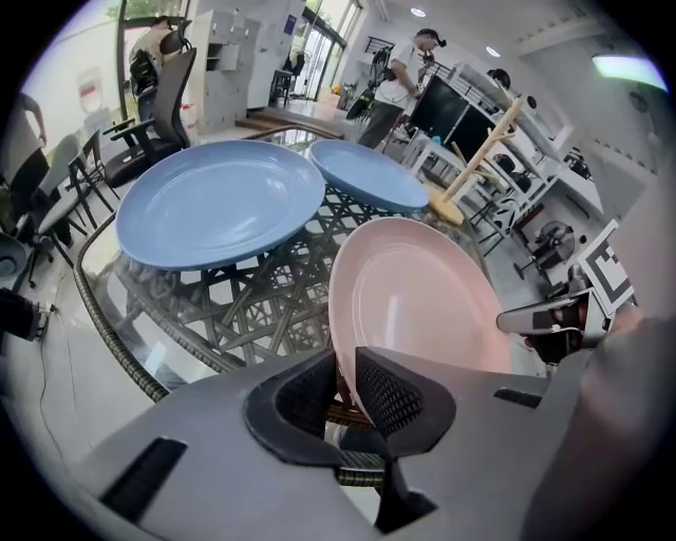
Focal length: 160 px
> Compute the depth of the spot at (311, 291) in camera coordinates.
about 154mm
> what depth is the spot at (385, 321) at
about 144mm
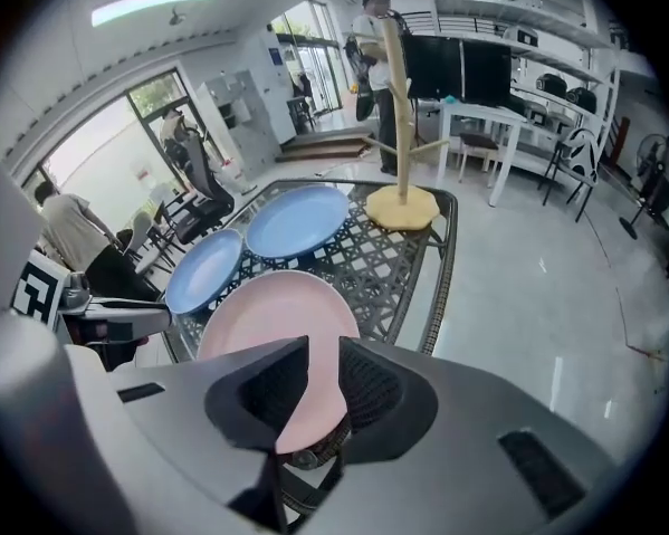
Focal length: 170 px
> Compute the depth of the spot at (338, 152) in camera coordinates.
about 2158mm
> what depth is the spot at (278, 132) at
about 2578mm
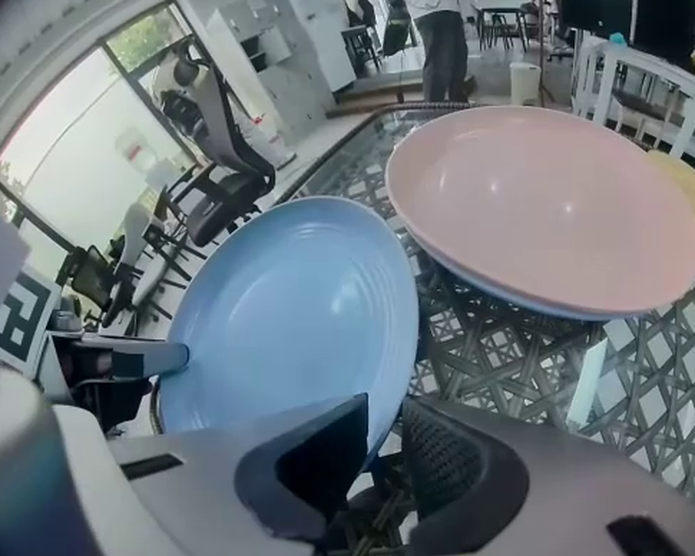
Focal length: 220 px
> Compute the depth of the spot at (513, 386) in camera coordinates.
about 97mm
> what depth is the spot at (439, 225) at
about 150mm
